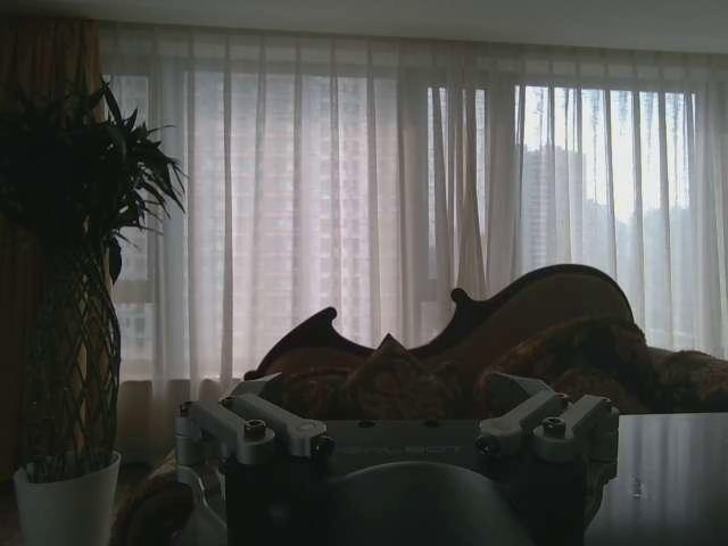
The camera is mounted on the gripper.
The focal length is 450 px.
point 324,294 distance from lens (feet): 7.9
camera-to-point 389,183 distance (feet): 8.0
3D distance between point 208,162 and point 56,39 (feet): 2.9
